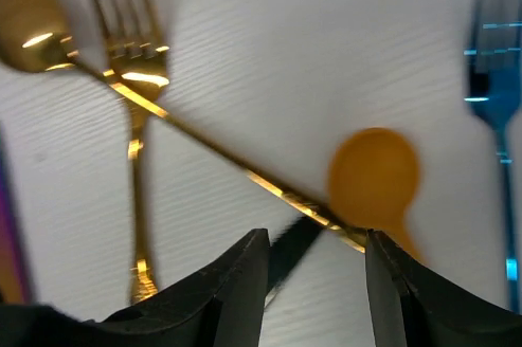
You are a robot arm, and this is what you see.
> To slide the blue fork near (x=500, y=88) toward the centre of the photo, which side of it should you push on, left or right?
right
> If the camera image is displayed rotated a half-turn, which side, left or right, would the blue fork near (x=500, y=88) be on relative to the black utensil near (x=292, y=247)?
left
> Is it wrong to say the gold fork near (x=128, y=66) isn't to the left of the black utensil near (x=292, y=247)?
yes
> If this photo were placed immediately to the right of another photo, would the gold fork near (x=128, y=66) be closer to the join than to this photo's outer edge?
yes
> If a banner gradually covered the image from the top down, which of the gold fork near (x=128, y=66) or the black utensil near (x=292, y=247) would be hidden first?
the gold fork
